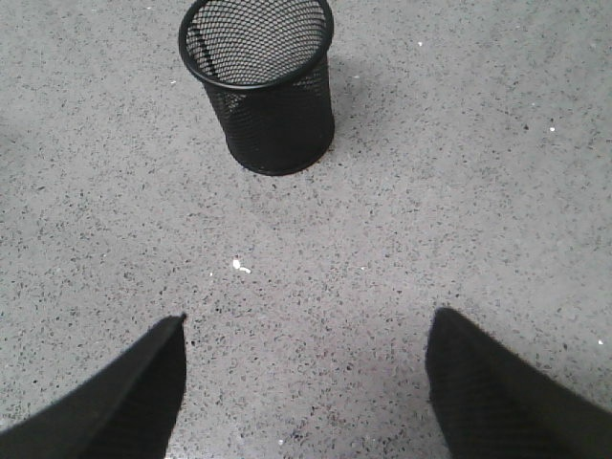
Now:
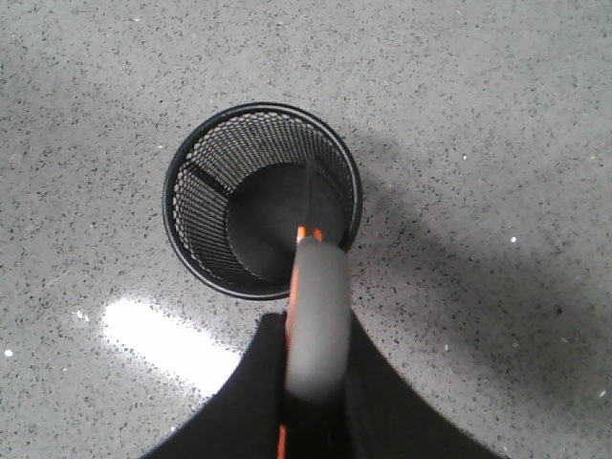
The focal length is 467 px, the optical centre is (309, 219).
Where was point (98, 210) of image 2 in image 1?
[127, 132]
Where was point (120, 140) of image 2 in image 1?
[142, 82]
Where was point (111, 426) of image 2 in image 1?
[150, 292]
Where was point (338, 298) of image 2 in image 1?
moved
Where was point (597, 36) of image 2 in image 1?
out of view
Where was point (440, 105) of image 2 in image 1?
[394, 18]
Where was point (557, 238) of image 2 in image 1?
[510, 82]
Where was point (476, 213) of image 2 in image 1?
[441, 78]
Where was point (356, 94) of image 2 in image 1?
hidden
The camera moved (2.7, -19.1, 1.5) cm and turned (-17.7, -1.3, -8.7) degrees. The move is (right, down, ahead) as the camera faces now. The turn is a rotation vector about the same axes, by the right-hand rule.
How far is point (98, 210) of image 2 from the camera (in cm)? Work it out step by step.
Same point in image 1: (127, 132)
Lens distortion: small
With the camera's turn undone = (127, 132) rotated by (17.7, 1.3, 8.7) degrees = (146, -60)
Parallax in y = -60 - 210 = -270 px
Pixels from centre = -60 - 219 = -279 px
Depth = (focal length * move down - pixels from centre * move ahead) / parallax = (467 * (-19.1) - (-279) * 1.5) / (-270) = (-8919.7 - (-418.5)) / (-270) = -8501.2 / (-270) = 31.5 cm
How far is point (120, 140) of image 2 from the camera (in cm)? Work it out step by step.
Same point in image 1: (142, 82)
Lens distortion: small
With the camera's turn undone = (142, 82) rotated by (17.7, 1.3, 8.7) degrees = (165, -123)
Parallax in y = -123 - 140 = -263 px
Pixels from centre = -123 - 219 = -342 px
Depth = (focal length * move down - pixels from centre * move ahead) / parallax = (467 * (-19.1) - (-342) * 1.5) / (-263) = (-8919.7 - (-513)) / (-263) = -8406.7 / (-263) = 32.0 cm
